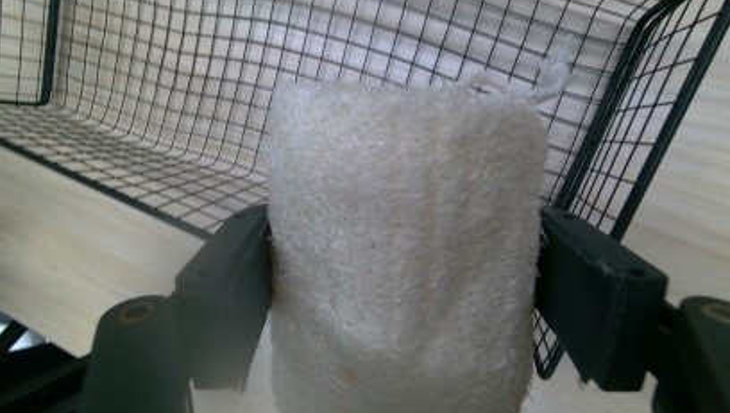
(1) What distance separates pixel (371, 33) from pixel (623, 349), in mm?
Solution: My estimate is 192 millimeters.
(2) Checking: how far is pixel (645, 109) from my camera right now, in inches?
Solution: Around 7.0 inches.
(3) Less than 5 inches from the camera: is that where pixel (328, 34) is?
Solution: No.
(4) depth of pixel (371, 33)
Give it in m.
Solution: I'd estimate 0.212 meters.
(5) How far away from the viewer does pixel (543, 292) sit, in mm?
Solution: It's 89 millimeters away.
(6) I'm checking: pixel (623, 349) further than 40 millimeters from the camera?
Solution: Yes.
